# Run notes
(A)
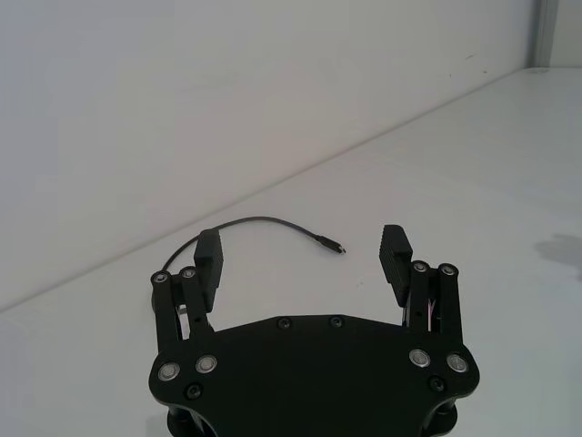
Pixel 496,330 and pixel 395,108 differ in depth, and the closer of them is pixel 496,330.
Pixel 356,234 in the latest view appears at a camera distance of 40 cm.
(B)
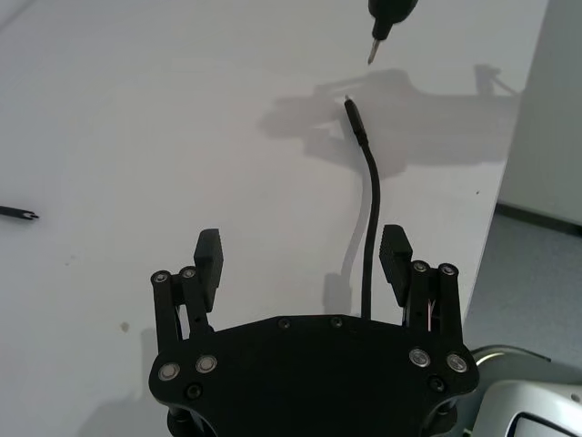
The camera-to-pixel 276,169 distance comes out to 26 cm.
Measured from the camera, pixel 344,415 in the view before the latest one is 9 cm away.
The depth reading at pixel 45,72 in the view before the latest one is 35 cm.
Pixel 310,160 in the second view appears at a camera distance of 27 cm.
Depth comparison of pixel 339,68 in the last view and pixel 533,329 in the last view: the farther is pixel 533,329 in the last view.
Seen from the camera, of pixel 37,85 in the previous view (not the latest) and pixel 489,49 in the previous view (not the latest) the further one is pixel 489,49 in the previous view (not the latest).
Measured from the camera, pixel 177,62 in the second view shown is 33 cm away.
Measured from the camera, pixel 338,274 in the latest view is 22 cm away.
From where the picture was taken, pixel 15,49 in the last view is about 33 cm away.
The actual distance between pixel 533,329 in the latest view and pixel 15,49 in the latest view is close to 111 cm.
